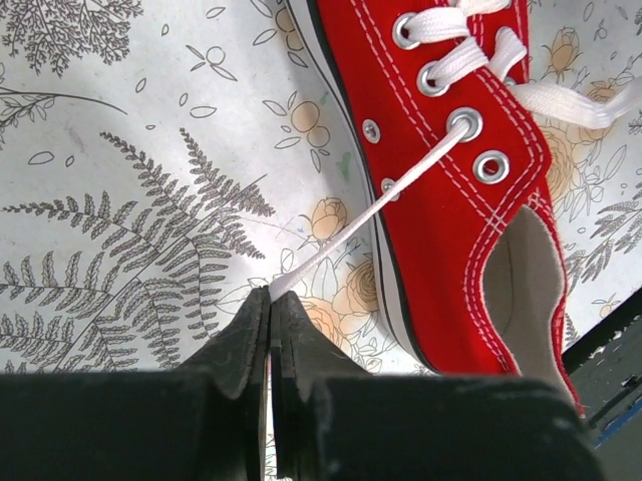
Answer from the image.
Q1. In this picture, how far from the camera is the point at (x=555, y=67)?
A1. I'd estimate 21.6 centimetres.

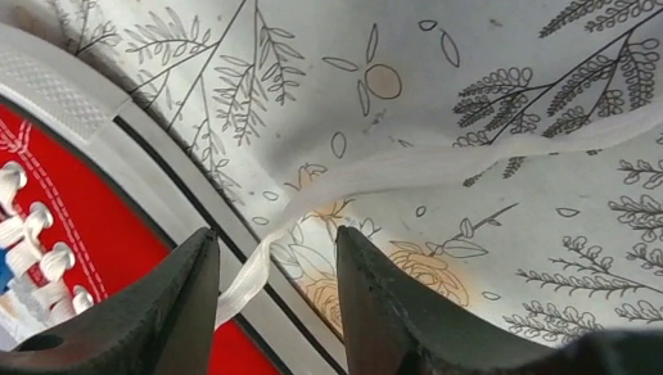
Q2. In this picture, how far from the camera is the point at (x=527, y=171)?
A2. I'd estimate 12.3 centimetres.

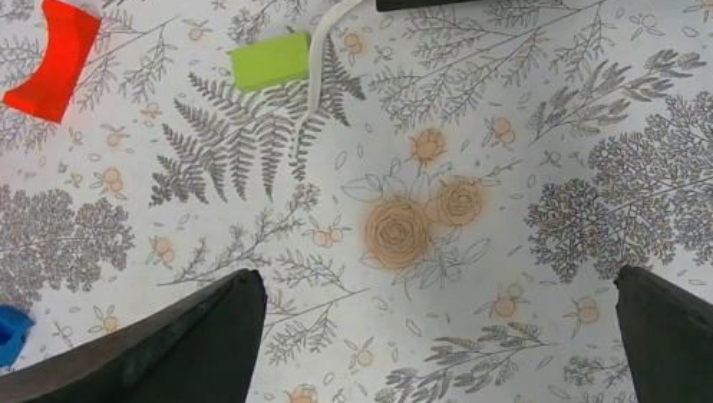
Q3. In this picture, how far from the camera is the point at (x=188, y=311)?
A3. I'd estimate 11.8 centimetres.

